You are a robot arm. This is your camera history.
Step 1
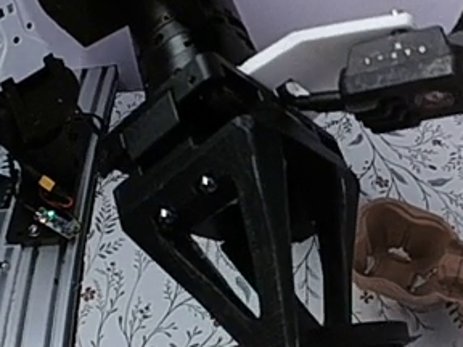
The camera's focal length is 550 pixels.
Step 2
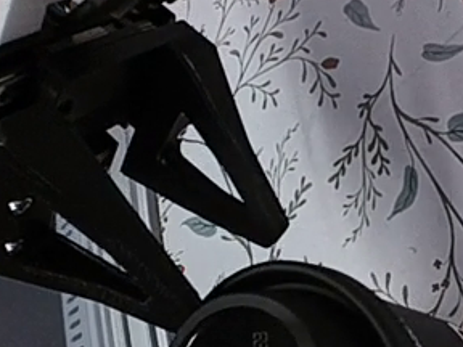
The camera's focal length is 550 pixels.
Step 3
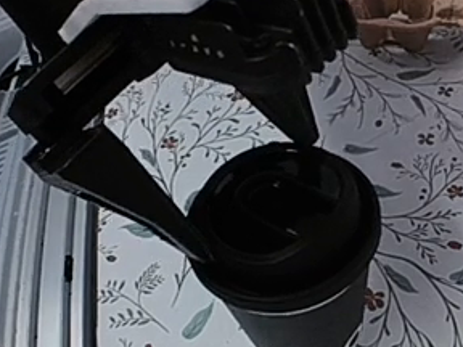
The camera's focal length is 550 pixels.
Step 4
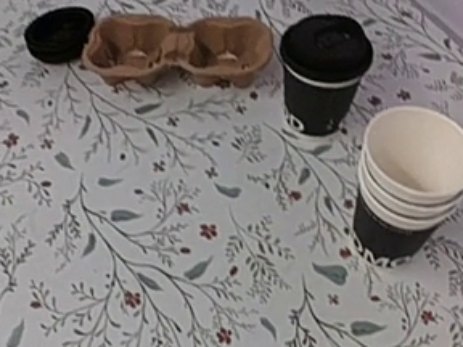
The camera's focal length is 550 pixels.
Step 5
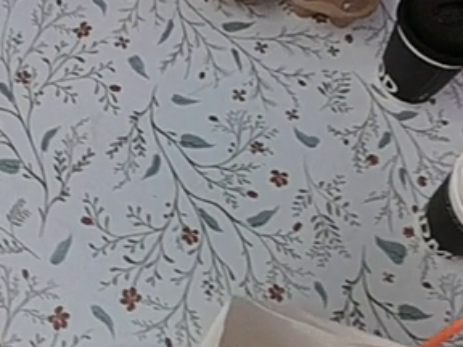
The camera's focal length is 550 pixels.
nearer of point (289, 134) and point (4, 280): point (4, 280)
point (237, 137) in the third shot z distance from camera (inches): 18
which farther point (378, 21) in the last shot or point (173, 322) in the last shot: point (378, 21) in the last shot
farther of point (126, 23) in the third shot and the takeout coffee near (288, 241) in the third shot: takeout coffee near (288, 241) in the third shot
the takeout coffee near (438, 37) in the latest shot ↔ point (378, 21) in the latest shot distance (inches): 6
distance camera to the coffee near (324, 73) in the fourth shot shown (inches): 19
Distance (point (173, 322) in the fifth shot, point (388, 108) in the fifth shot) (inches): 12
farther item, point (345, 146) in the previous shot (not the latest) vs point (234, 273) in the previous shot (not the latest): point (345, 146) in the previous shot (not the latest)
